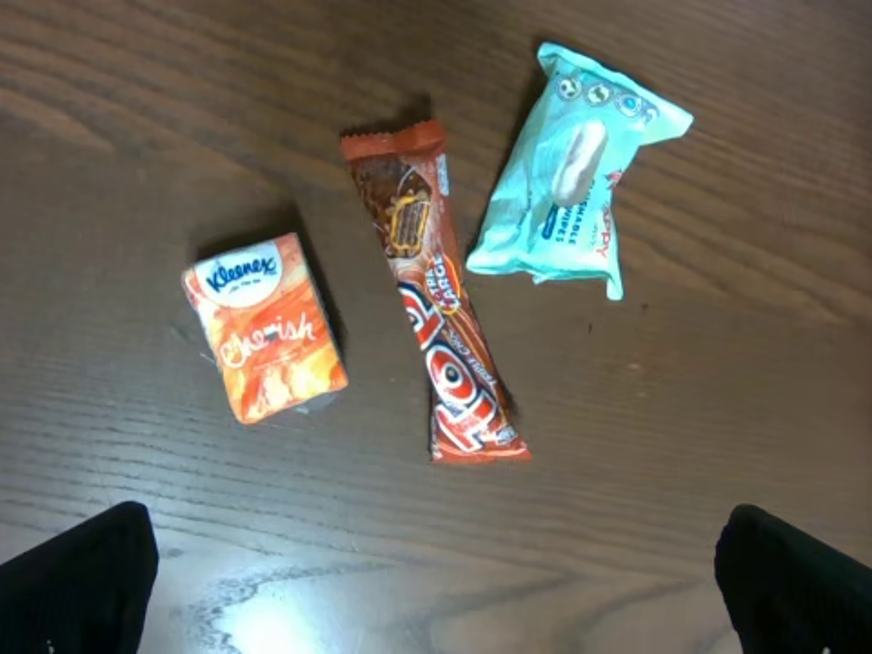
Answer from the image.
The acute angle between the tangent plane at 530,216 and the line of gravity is 37°.
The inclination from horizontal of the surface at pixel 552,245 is 40°.
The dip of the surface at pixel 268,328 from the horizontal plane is 7°.
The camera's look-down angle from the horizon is 74°.
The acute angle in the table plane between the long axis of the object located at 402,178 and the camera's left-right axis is 75°.
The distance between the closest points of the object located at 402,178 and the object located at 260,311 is 3 centimetres.
